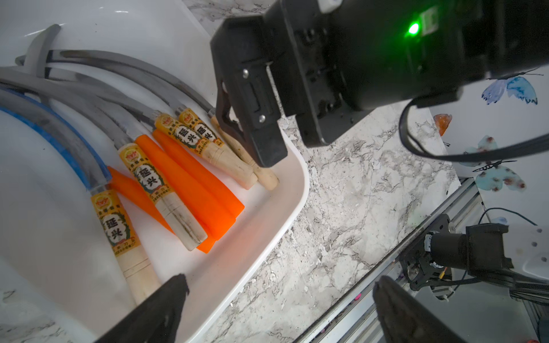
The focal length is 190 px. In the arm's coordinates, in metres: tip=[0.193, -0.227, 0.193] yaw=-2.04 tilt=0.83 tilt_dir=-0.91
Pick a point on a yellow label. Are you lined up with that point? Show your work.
Yellow label: at (113, 217)
Where the gripper would land if lowered straight down: (219, 249)
Gap right in the picture ~ -0.111 m
Gap up in the picture ~ 0.035 m
Picture right, in the arm's axes = (cos(yaw), sin(yaw)) = (cos(-2.04), sin(-2.04)) = (-0.452, -0.892)
Picture up, in the arm's axes = (-sin(yaw), cos(yaw)) = (0.892, -0.452)
Move = gap right * picture right + gap up * picture up = -0.111 * (-0.452, -0.892) + 0.035 * (0.892, -0.452) = (0.081, 0.083) m
Target = tip + move = (0.193, -0.227) + (0.081, 0.083) = (0.274, -0.144) m
Distance to move = sqrt(0.081**2 + 0.083**2) = 0.116 m
Lined up (within 0.02 m)? 0.116 >= 0.02, so no
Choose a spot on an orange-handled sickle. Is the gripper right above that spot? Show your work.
Orange-handled sickle: at (208, 211)
Where the gripper would land if lowered straight down: (219, 249)
Gap right in the picture ~ -0.019 m
Gap up in the picture ~ 0.043 m
Picture right, in the arm's axes = (cos(yaw), sin(yaw)) = (cos(-2.04), sin(-2.04)) = (-0.452, -0.892)
Picture up, in the arm's axes = (-sin(yaw), cos(yaw)) = (0.892, -0.452)
Move = gap right * picture right + gap up * picture up = -0.019 * (-0.452, -0.892) + 0.043 * (0.892, -0.452) = (0.047, -0.002) m
Target = tip + move = (0.193, -0.227) + (0.047, -0.002) = (0.240, -0.229) m
Distance to move = sqrt(0.047**2 + (-0.002)**2) = 0.047 m
Lined up (within 0.02 m)? 0.047 >= 0.02, so no
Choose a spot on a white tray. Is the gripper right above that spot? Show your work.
White tray: at (54, 244)
Where the gripper would land if lowered straight down: (219, 249)
Gap right in the picture ~ -0.161 m
Gap up in the picture ~ 0.010 m
Picture right, in the arm's axes = (cos(yaw), sin(yaw)) = (cos(-2.04), sin(-2.04)) = (-0.452, -0.892)
Picture up, in the arm's axes = (-sin(yaw), cos(yaw)) = (0.892, -0.452)
Move = gap right * picture right + gap up * picture up = -0.161 * (-0.452, -0.892) + 0.010 * (0.892, -0.452) = (0.082, 0.139) m
Target = tip + move = (0.193, -0.227) + (0.082, 0.139) = (0.275, -0.088) m
Distance to move = sqrt(0.082**2 + 0.139**2) = 0.161 m
Lined up (within 0.02 m)? 0.161 >= 0.02, so no
